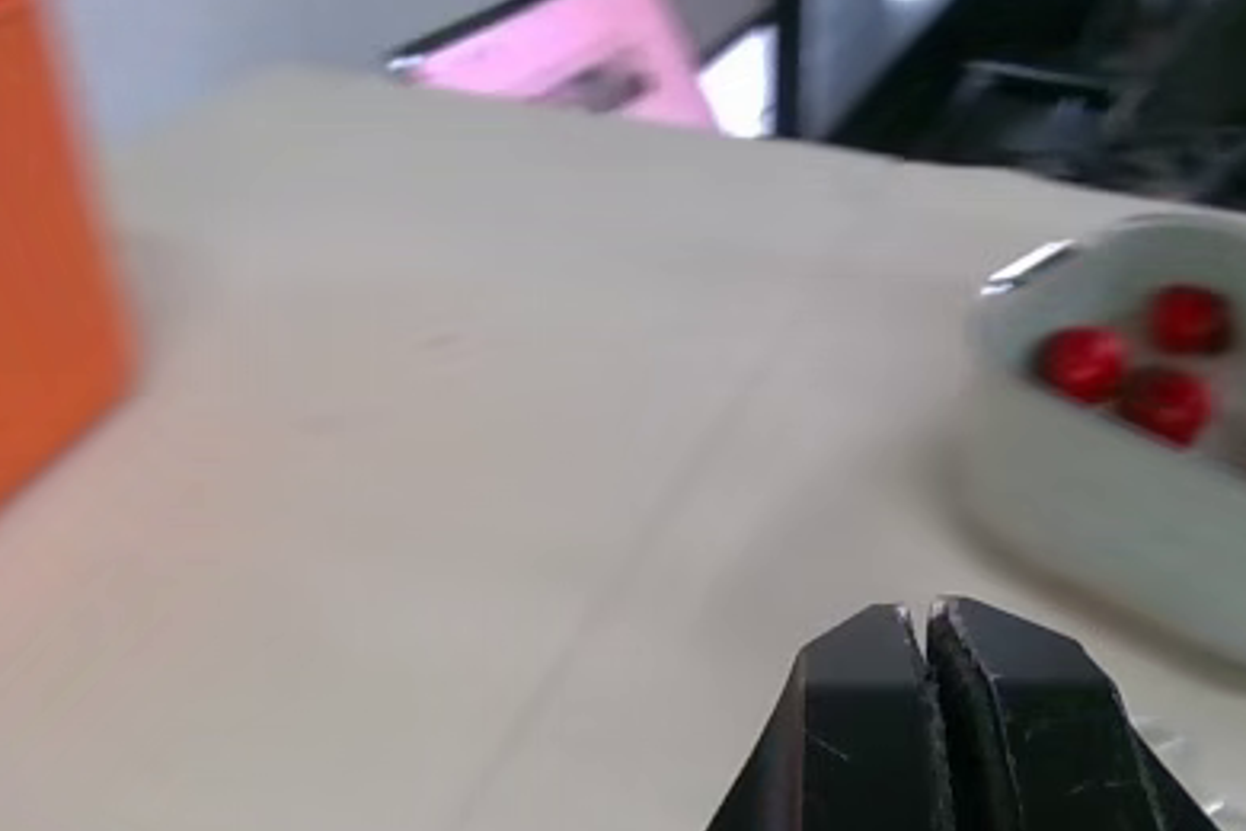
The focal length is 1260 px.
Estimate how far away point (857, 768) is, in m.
0.069
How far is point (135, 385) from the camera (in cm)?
47.7
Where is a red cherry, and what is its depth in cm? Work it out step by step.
Location: (1167, 404)
Endpoints: (1129, 381), (1206, 420)
Apparent span = √((1206 − 1129)² + (420 − 381)²) = 86 px
Physical span ≈ 2.7 cm
Distance from the camera = focal length × physical span ÷ apparent span = 1260 × 2.7 ÷ 86 = 39.6 cm
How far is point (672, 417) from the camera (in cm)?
47.4
